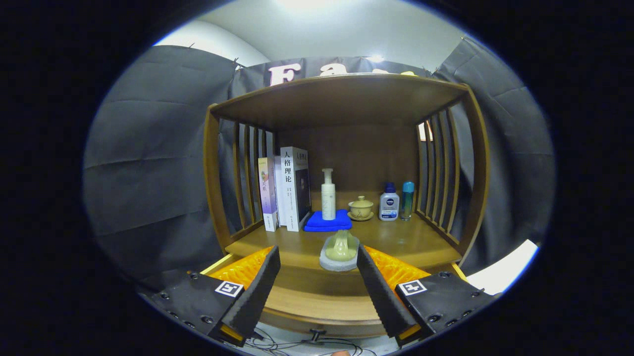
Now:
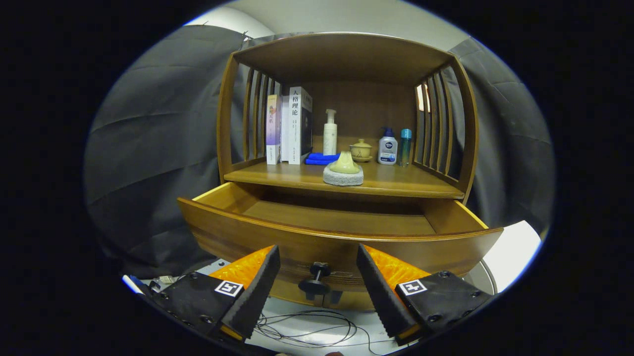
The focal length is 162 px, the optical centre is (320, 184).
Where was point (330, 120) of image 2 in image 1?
[327, 180]
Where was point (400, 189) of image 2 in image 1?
hidden
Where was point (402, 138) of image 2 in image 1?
[404, 192]
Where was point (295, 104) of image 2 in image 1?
[288, 169]
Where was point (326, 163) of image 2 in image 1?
[324, 233]
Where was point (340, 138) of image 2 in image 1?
[339, 196]
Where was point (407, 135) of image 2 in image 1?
[409, 188]
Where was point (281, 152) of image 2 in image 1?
[279, 218]
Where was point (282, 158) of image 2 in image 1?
[281, 223]
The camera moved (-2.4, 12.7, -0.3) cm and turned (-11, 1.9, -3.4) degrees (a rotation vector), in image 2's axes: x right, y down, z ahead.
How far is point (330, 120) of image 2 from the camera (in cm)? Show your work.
Match in image 1: (327, 180)
Lens distortion: too large to triangulate
Depth by eye ≈ 50.1 cm
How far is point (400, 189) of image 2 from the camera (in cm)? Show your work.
Match in image 1: hidden, so can't triangulate
Depth by eye ≈ 26.8 cm
